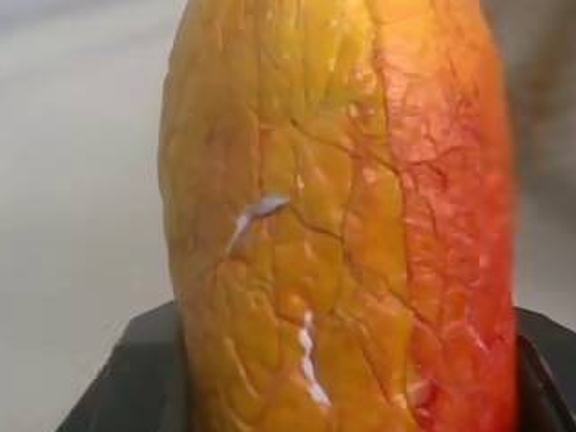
- depth of the point at (476,197)
Answer in centimetres. Roughly is fine.
= 7
- Report the point-to-point distance between the point at (509,372) and the point at (263,99). Answer in centimetres. Roughly is fine.
= 4
- Give me the range from the camera to the point at (442,223). Answer in centimetres. Roughly is fine.
= 7
- At what distance from the camera does the point at (263,99) appear, in centimetres? Roughly is fine.
= 7
- I'd like the distance from the camera to the point at (290,236). Answer in centimetres. Roughly is fine.
= 7
